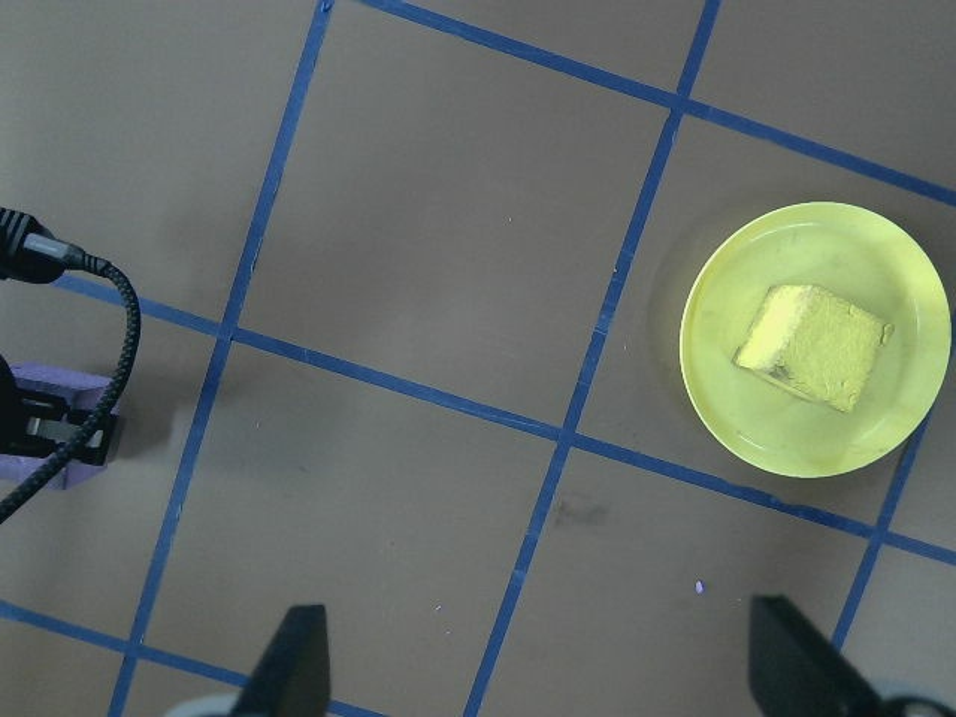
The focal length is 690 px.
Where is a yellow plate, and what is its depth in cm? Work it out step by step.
Position in the image: (841, 247)
Edge pixels: (814, 203), (814, 477)
Apparent span = 477 - 203 = 274 px
Physical span: about 18.6 cm
Distance = focal length * physical span / apparent span = 690 * 18.6 / 274 = 46.8 cm
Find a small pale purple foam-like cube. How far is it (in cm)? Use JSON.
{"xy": [81, 389], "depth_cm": 41.6}
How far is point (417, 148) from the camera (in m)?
0.46
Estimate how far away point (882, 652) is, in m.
0.51
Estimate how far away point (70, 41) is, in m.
0.45
